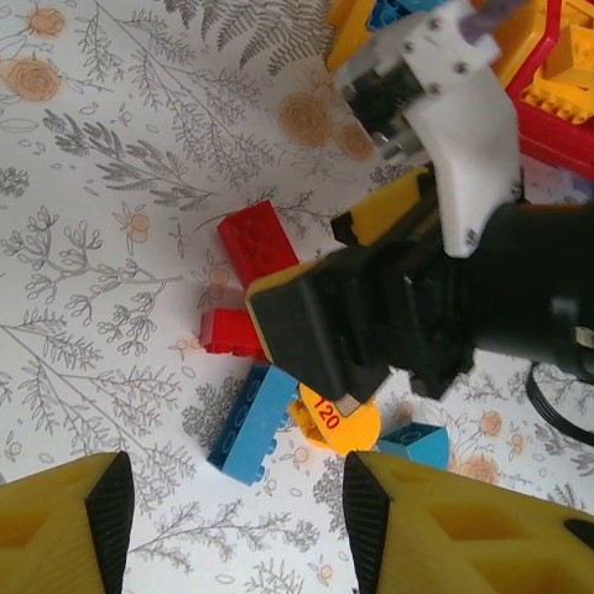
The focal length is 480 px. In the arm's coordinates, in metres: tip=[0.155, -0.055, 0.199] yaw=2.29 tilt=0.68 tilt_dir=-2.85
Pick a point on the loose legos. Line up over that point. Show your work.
Loose legos: pixel (254, 425)
Spot straight below the gripper: (129, 410)
Error right in the image ≈ 0.063 m
Error up in the image ≈ -0.007 m
Image right, in the arm's axes = (cos(yaw), sin(yaw)) = (cos(2.29), sin(2.29)) = (-0.659, 0.752)
Image up, in the arm's axes = (-sin(yaw), cos(yaw)) = (-0.752, -0.659)
Move = error right × image right + error up × image up = 0.063 × (-0.659, 0.752) + (-0.007) × (-0.752, -0.659) = (-0.036, 0.052) m
Target = tip + move = (0.155, -0.055) + (-0.036, 0.052) = (0.119, -0.003) m
Distance to move = √((-0.036)² + 0.052²) = 0.063 m
Lined up before the move (within 0.02 m)? 0.063 ≥ 0.02, so no
